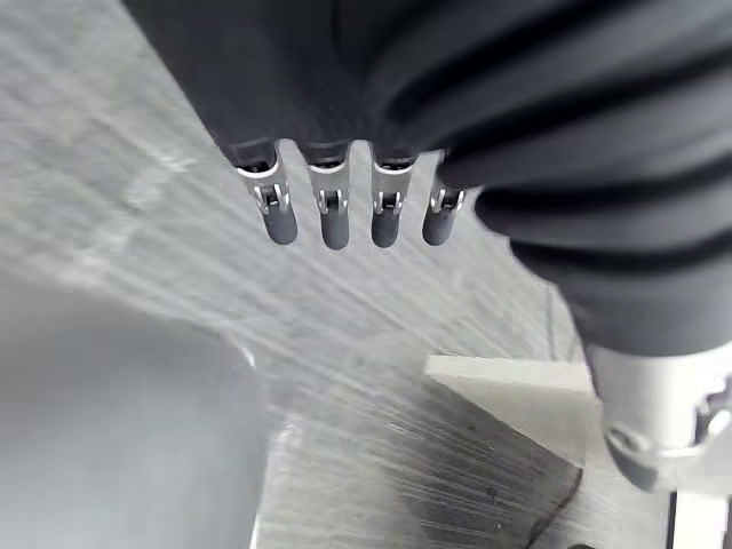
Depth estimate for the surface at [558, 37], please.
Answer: 4.6 centimeters
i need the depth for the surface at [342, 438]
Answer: 68.8 centimeters
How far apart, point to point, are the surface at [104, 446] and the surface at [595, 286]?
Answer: 24.0 centimeters
